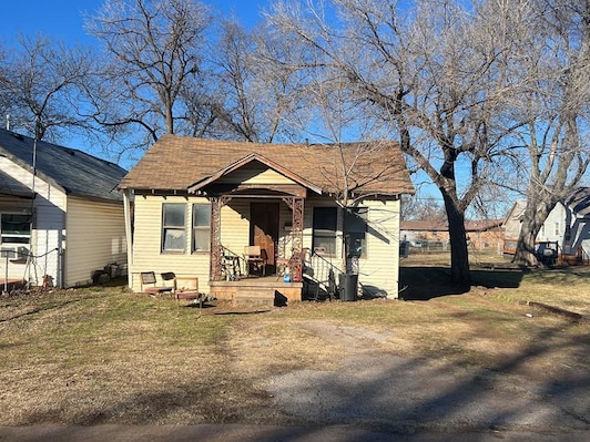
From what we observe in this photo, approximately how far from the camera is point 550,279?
20965 millimetres

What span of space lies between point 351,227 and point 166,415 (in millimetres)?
10236

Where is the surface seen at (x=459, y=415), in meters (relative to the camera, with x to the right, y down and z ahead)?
(1.71, 2.03, 5.29)

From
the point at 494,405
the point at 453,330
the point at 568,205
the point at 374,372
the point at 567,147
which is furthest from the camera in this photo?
the point at 568,205

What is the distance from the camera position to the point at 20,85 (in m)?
31.5

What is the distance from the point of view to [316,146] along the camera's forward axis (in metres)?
18.0

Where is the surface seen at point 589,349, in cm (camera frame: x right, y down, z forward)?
(511, 223, 887)

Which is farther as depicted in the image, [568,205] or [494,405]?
[568,205]

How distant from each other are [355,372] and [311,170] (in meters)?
10.0

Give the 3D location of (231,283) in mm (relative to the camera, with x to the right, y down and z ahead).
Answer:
(-1633, 1591, 13056)

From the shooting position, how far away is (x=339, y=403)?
18.3 ft

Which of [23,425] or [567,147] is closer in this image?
[23,425]

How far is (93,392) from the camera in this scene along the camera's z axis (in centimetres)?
567

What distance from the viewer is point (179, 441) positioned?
4.43 metres

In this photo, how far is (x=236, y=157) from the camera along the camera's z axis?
57.0 feet

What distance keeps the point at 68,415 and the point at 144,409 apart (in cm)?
73

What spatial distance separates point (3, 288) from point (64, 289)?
1534 millimetres

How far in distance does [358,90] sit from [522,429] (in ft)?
40.8

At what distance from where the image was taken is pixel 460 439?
184 inches

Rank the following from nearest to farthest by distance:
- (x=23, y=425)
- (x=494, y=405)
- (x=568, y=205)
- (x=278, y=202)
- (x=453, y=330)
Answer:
(x=23, y=425) < (x=494, y=405) < (x=453, y=330) < (x=278, y=202) < (x=568, y=205)

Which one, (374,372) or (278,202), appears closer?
(374,372)

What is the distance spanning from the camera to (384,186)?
1464 centimetres

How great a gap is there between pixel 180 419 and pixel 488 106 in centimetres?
1326
